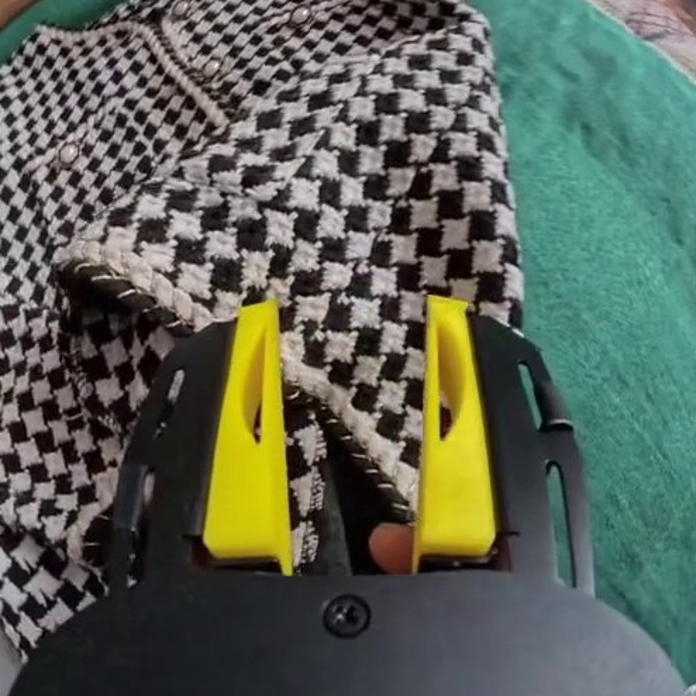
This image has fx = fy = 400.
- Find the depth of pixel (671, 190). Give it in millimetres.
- About 275 millimetres
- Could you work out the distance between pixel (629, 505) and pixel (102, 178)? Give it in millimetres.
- About 522 millimetres
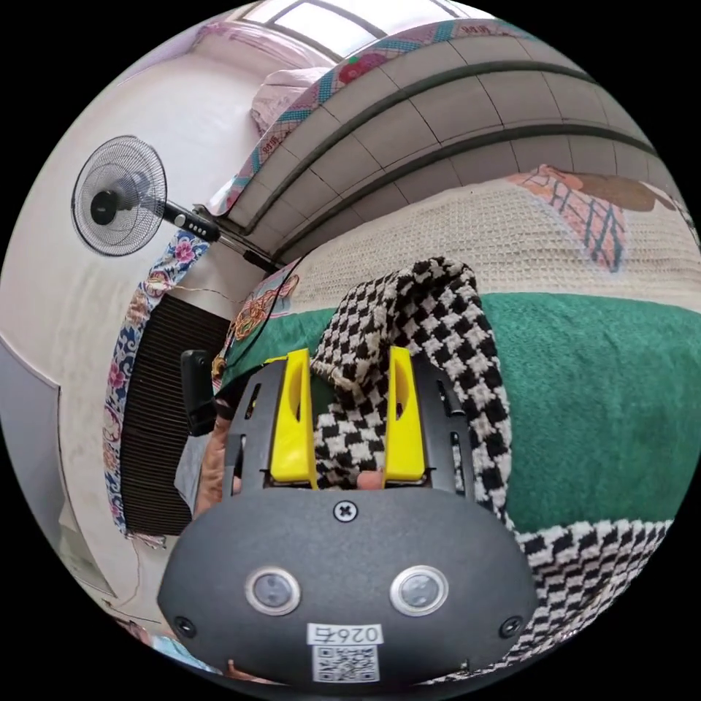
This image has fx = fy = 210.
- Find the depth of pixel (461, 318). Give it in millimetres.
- About 209 millimetres
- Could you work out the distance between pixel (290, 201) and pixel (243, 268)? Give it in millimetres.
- About 550 millimetres
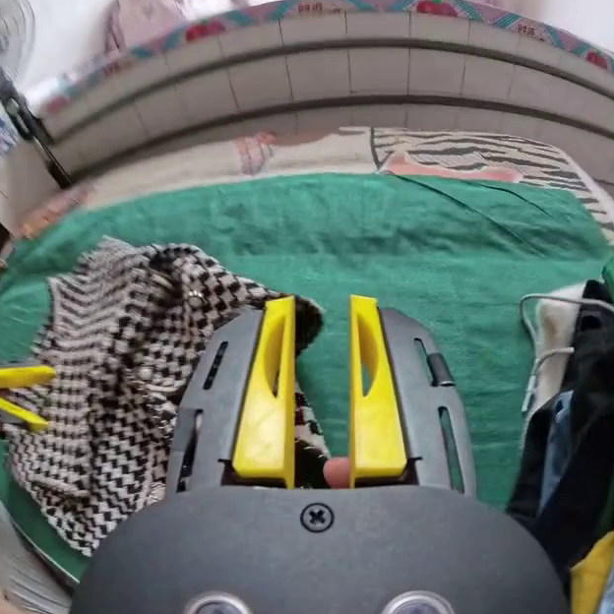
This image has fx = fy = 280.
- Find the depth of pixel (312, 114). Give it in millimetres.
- About 1184 millimetres
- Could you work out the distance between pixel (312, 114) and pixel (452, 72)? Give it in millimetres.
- About 717 millimetres
